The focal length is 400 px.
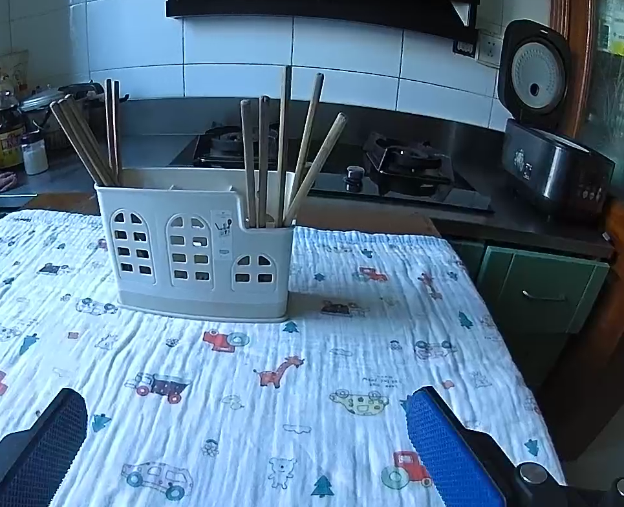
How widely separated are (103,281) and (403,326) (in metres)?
0.364

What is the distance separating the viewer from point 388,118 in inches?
46.33

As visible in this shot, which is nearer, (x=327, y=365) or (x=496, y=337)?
(x=327, y=365)

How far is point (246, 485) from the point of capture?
246 millimetres

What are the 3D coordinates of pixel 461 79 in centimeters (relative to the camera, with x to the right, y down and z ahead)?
(49.6, -55.3, 113.2)

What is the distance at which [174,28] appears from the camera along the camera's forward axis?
40.59 inches

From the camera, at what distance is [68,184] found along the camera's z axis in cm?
77.2

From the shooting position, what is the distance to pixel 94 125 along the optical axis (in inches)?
43.39

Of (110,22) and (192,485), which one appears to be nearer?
(192,485)

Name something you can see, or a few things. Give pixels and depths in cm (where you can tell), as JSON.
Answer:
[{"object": "gas stove", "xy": [335, 157]}, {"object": "rice cooker", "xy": [548, 151], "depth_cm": 83.5}]

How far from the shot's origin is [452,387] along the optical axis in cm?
35.2

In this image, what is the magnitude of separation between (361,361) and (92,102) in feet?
3.623

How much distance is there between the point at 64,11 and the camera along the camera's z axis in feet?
3.119

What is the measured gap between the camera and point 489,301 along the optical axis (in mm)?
840

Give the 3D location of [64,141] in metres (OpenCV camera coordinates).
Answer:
(-0.715, -0.351, 0.984)

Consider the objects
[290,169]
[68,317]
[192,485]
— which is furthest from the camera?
[290,169]

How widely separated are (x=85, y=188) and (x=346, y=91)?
2.647ft

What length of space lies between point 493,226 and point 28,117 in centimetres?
125.8
